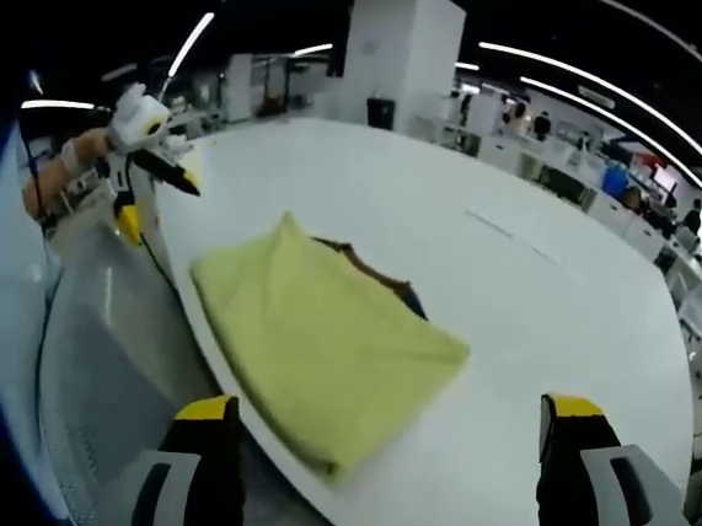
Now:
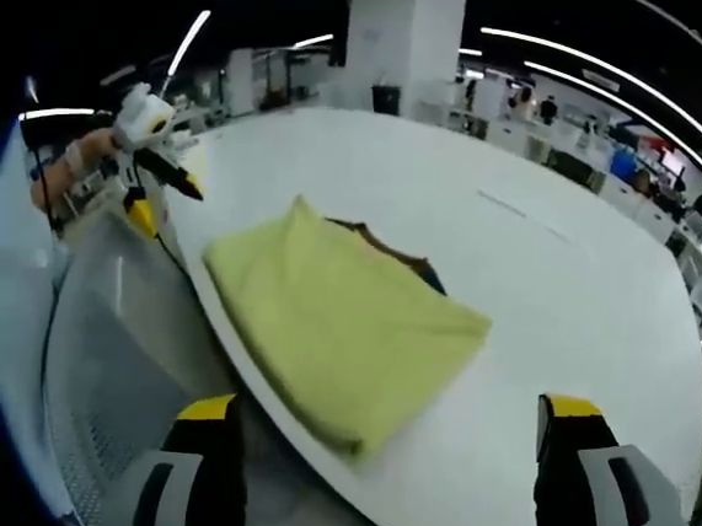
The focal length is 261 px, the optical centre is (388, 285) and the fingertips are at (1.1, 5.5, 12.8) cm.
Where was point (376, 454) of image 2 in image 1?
[352, 474]
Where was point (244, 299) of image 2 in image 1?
[228, 317]
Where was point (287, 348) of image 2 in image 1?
[268, 367]
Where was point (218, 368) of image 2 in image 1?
[203, 381]
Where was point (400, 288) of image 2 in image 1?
[382, 312]
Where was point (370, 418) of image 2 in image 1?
[349, 439]
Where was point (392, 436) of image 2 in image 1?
[368, 459]
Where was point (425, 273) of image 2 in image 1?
[407, 297]
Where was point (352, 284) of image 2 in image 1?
[334, 306]
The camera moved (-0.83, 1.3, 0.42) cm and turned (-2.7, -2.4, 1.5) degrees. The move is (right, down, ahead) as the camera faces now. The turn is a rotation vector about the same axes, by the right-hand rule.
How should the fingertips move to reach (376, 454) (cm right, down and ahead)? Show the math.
In image 1: (352, 474)
Lens distortion: too large to triangulate
Estimated depth ≈ 17.9 cm
Right of the camera ≈ -0.9 cm
Down from the camera ≈ 13.7 cm
From the fingertips = (right, down, depth) - fingertips = (-0.9, 13.7, 17.9) - (1.1, 5.5, 12.8) = (-2.0, 8.2, 5.1) cm
Between the fingers? no
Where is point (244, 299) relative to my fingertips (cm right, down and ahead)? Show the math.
In image 1: (228, 317)
Lens distortion: too large to triangulate
Estimated depth ≈ 27.7 cm
Right of the camera ≈ -17.2 cm
Down from the camera ≈ 1.7 cm
From the fingertips = (right, down, depth) - fingertips = (-17.2, 1.7, 27.7) - (1.1, 5.5, 12.8) = (-18.3, -3.8, 14.9) cm
Between the fingers? no
